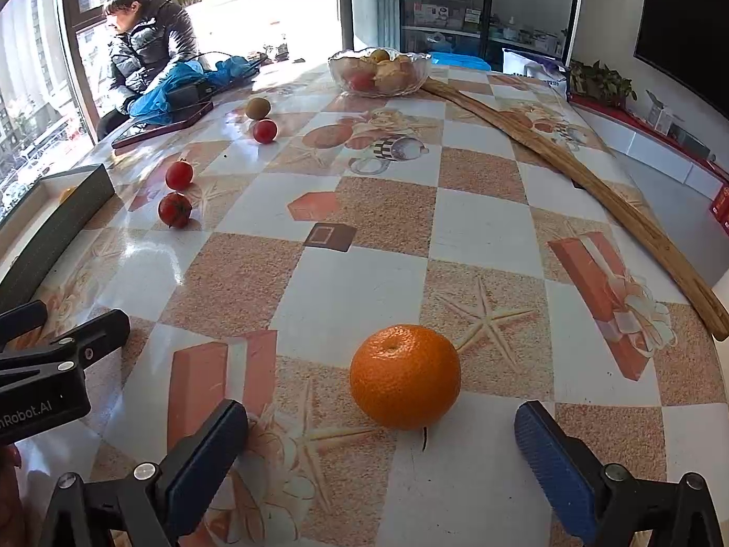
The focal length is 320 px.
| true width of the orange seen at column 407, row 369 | 3.4 centimeters |
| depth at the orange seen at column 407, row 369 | 9.1 centimeters |
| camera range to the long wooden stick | 15.8 centimeters |
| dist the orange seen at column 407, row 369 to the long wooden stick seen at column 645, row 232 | 19.6 centimeters |
